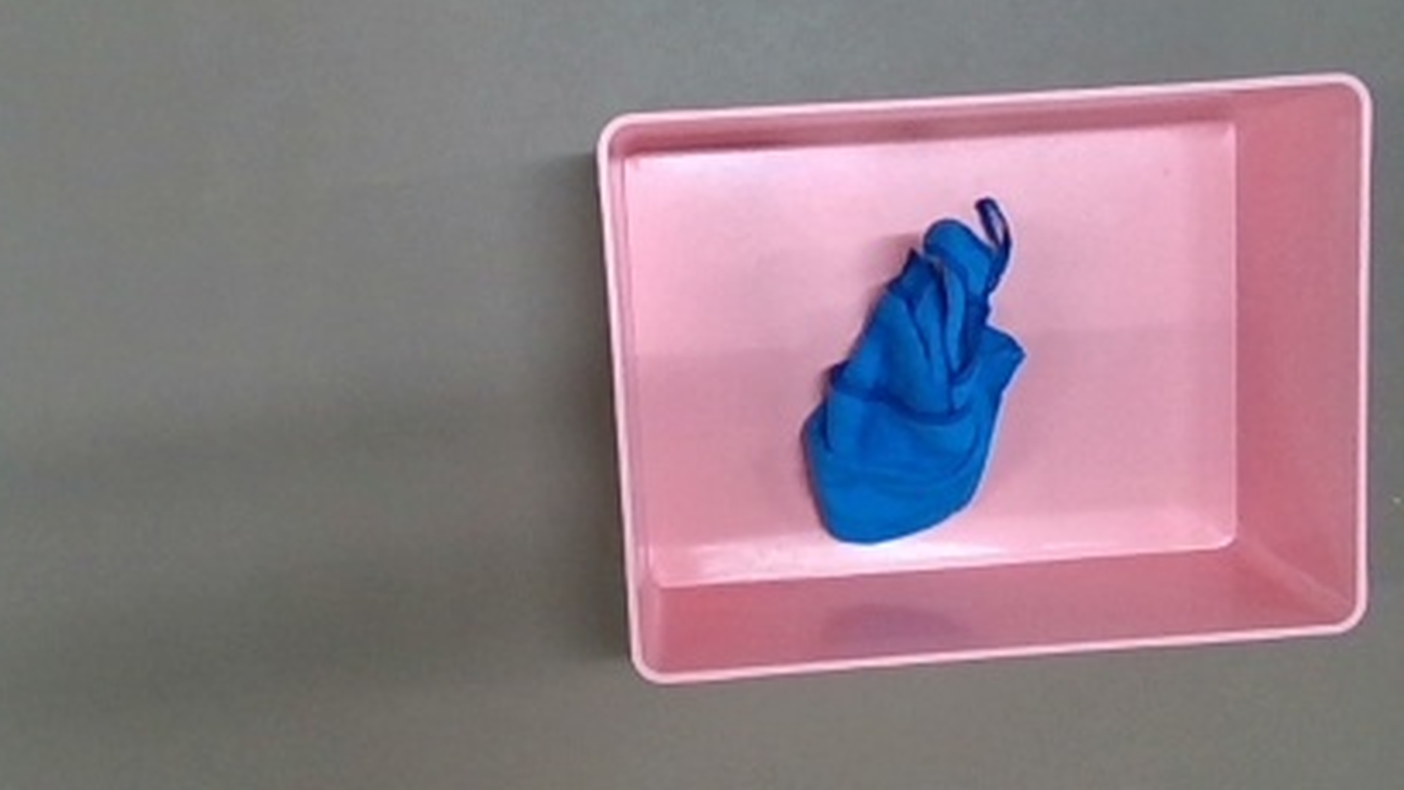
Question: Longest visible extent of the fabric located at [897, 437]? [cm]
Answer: 17.3cm.

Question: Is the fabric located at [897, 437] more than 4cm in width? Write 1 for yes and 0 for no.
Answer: 1

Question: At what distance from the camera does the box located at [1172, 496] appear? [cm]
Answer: 66.4cm.

